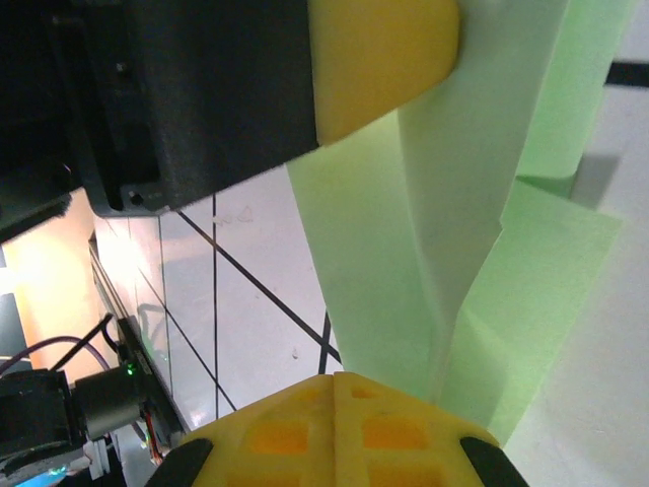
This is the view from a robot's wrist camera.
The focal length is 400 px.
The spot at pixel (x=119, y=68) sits 3 inches from the camera.
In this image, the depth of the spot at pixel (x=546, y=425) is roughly 3 inches.
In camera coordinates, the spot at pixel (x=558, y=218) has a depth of 3 inches.
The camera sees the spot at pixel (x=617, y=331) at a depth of 3 inches.
